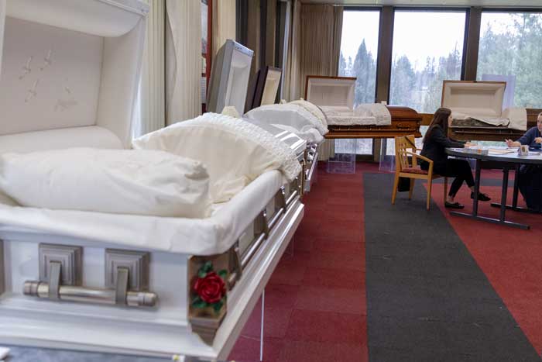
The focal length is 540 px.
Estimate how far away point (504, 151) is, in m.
5.91
